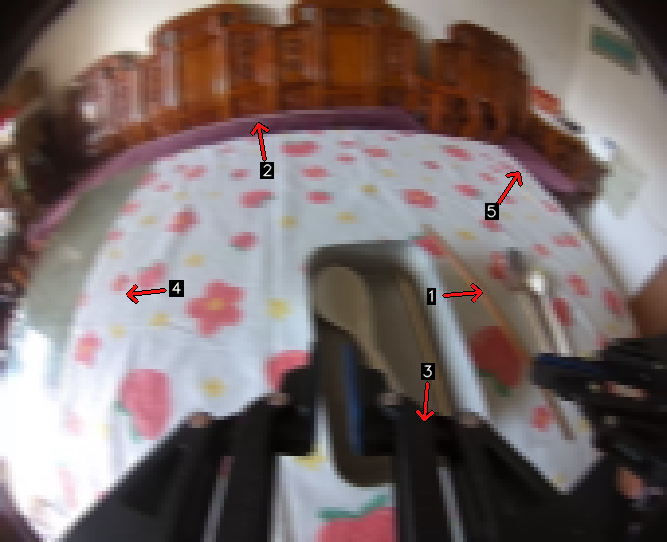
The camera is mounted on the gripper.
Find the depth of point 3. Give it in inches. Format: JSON {"answer_in": 2.7}
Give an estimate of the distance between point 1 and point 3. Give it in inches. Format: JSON {"answer_in": 10.5}
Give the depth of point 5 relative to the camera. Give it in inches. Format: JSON {"answer_in": 20.0}
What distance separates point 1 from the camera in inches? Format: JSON {"answer_in": 11.1}
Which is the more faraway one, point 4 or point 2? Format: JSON {"answer": "point 2"}
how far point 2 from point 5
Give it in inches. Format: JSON {"answer_in": 37.7}
